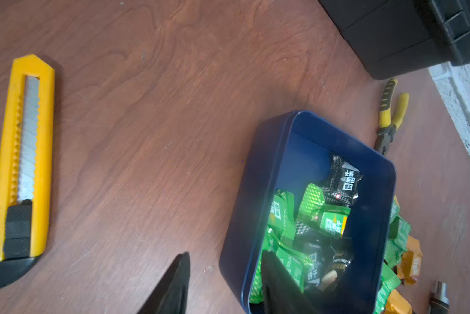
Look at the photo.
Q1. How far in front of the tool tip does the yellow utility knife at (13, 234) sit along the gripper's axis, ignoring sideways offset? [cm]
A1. 2.8 centimetres along the approach axis.

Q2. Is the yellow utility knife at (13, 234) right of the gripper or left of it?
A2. Left for the yellow utility knife at (13, 234).

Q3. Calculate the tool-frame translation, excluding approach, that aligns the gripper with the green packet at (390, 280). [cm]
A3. Move 27.2 centimetres to the right and 22.7 centimetres down.

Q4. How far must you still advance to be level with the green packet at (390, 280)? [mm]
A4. Approximately 120 millimetres.

